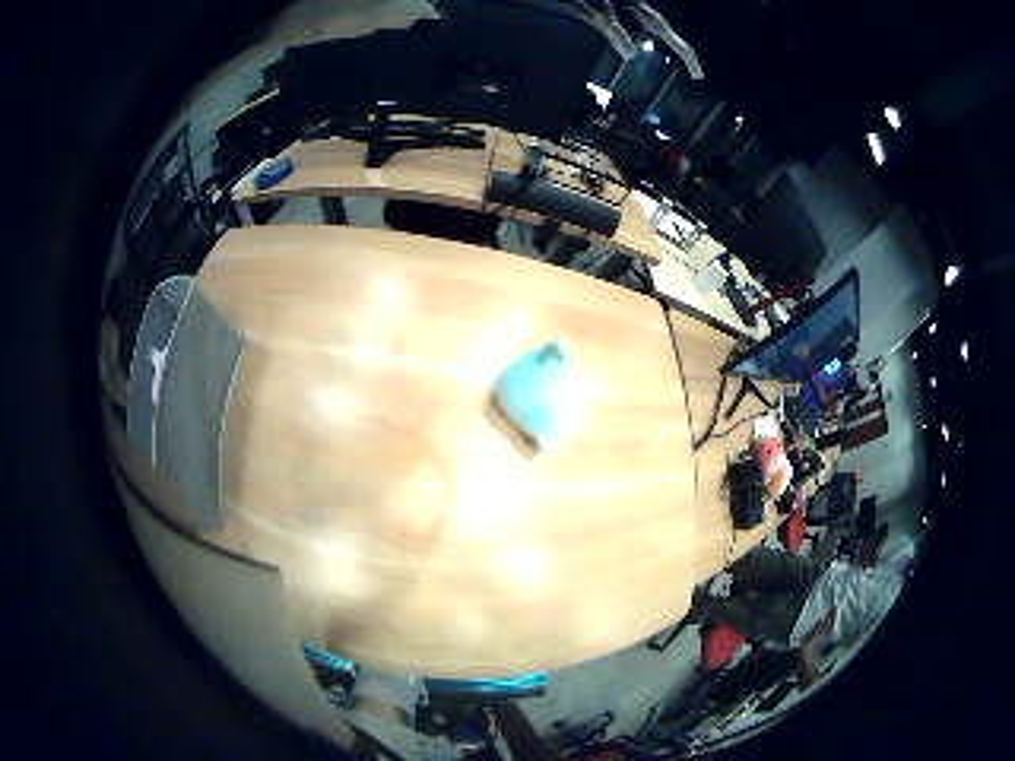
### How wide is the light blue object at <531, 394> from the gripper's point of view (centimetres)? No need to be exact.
9 cm.

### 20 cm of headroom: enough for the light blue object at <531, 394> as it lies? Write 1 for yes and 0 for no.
1

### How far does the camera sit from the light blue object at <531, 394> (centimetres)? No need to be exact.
27 cm.

